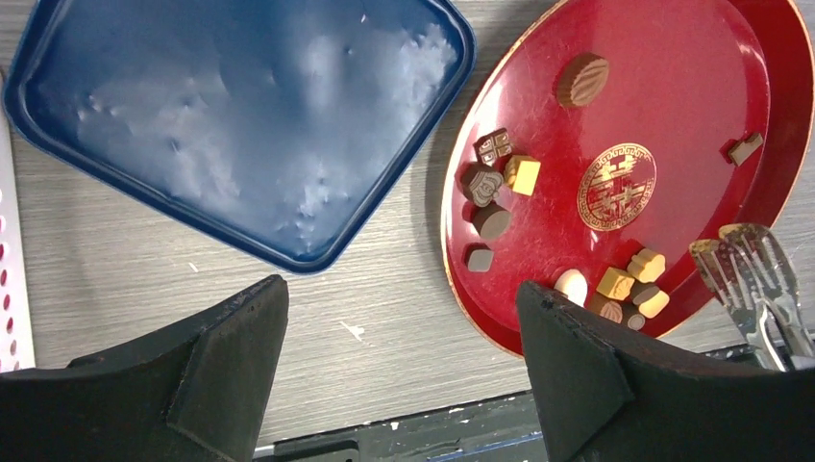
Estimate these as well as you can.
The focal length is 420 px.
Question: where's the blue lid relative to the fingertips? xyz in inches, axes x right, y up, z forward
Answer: (-3.4, 3.4, 3.3)

